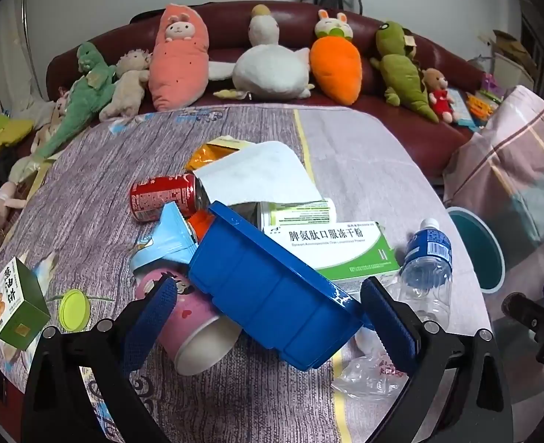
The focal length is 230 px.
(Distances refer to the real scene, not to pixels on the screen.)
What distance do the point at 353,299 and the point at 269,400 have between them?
5.27 inches

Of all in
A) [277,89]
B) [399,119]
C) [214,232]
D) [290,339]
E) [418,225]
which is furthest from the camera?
[399,119]

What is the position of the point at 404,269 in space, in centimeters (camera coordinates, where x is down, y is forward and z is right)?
(5.6, 22.9, 15.5)

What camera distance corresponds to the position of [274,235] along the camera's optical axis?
0.23m

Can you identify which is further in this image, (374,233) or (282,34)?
(282,34)

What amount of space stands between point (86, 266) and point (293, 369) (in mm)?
289

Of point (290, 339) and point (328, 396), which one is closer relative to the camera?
point (290, 339)

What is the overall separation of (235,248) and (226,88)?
2.987ft

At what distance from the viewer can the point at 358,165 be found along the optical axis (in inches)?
15.33

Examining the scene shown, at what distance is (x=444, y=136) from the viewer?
0.68 m

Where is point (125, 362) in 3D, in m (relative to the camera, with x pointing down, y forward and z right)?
(0.048, 0.054, -0.049)

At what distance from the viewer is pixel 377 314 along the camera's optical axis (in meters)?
0.09

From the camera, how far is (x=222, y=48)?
2.662 ft

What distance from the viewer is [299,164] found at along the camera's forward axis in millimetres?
288

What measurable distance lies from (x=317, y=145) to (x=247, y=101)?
395 millimetres

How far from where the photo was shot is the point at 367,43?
79.2cm

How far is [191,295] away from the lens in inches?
6.41

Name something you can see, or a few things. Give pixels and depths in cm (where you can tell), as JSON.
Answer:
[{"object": "small green carton", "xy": [16, 309]}, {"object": "worktop", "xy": [366, 154], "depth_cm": 41.9}, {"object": "yellow-green lid", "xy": [73, 309]}, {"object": "pink paper cup", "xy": [193, 324], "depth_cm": 14.2}, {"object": "blue plastic tray", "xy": [274, 290], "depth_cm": 12.9}]
